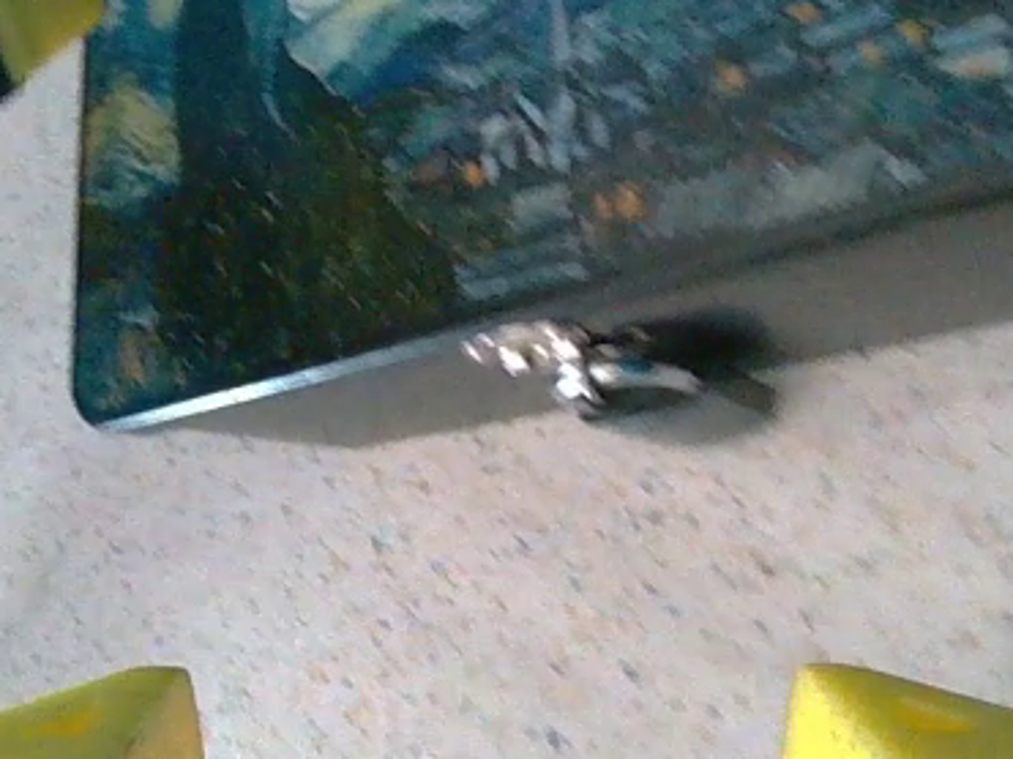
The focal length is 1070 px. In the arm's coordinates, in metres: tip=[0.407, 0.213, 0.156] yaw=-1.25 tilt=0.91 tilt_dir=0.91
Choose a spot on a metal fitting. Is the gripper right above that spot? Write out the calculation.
Metal fitting: at (612, 367)
Spot straight below the gripper: (923, 654)
Error right in the image ≈ -0.029 m
Error up in the image ≈ 0.050 m
Image right, in the arm's axes = (cos(yaw), sin(yaw)) = (cos(-1.25), sin(-1.25)) = (0.315, -0.949)
Image up, in the arm's axes = (-sin(yaw), cos(yaw)) = (0.949, 0.315)
Move = error right × image right + error up × image up = -0.029 × (0.315, -0.949) + 0.050 × (0.949, 0.315) = (0.038, 0.043) m
Target = tip + move = (0.407, 0.213) + (0.038, 0.043) = (0.445, 0.256) m
Length of the move = √(0.038² + 0.043²) = 0.057 m
Lined up (within 0.02 m)? 0.057 ≥ 0.02, so no
